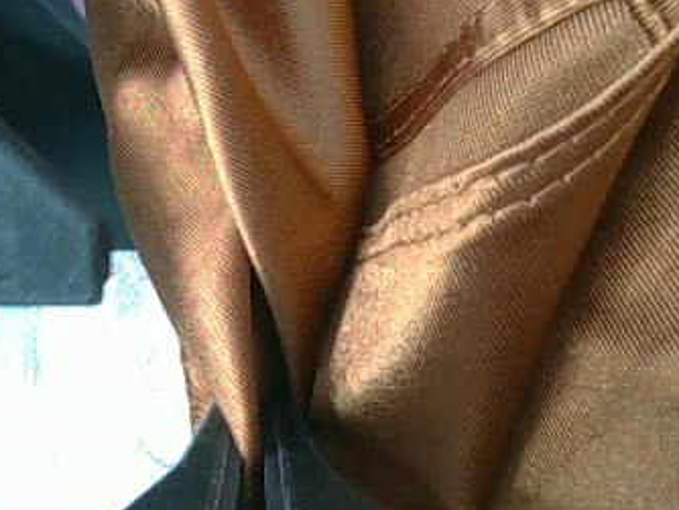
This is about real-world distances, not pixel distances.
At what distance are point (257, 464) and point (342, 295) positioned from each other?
30 millimetres

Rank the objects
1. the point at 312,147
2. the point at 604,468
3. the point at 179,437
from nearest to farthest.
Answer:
the point at 604,468 < the point at 312,147 < the point at 179,437

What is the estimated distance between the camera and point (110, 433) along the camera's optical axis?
0.810 ft

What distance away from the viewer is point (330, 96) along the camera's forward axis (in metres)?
0.124

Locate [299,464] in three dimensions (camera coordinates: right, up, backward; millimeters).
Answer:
(-5, -28, -106)

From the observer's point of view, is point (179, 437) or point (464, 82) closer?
point (464, 82)

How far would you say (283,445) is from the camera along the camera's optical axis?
113 mm

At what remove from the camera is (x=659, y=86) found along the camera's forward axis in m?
0.094

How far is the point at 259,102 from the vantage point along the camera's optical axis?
119 millimetres

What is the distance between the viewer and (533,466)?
0.358ft

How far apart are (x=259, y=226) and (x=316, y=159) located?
1.4 centimetres

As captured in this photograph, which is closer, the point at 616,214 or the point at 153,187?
the point at 616,214

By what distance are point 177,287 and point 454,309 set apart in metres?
0.047

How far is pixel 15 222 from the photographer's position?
4.19 inches

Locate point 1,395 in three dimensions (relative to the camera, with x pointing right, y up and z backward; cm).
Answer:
(-17.0, -7.0, -38.3)

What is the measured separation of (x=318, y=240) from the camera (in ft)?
0.406

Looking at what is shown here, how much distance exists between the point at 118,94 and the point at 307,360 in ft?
0.181

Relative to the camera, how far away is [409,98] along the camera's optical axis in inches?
4.96

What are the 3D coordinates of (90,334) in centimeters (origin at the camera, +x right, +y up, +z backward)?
(-8.4, -2.7, -26.2)

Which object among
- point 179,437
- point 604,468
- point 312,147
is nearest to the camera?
point 604,468

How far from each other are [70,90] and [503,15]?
10.0 cm
